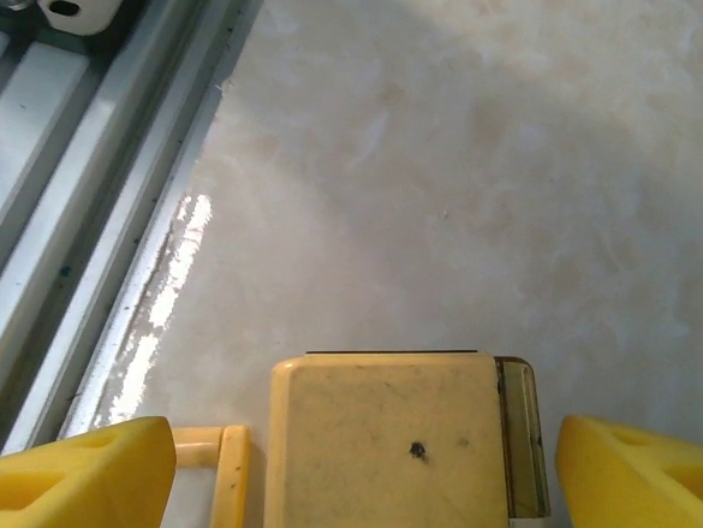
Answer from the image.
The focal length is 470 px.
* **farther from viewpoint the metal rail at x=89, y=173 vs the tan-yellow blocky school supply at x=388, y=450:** The metal rail
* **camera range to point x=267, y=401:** 5.6 inches
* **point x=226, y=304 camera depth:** 5.9 inches
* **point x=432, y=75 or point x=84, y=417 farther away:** Point x=432, y=75
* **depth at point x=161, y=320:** 5.8 inches
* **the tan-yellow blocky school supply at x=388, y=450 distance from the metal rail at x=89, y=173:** 5.3 inches
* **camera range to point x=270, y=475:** 3.7 inches
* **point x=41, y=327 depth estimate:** 5.7 inches
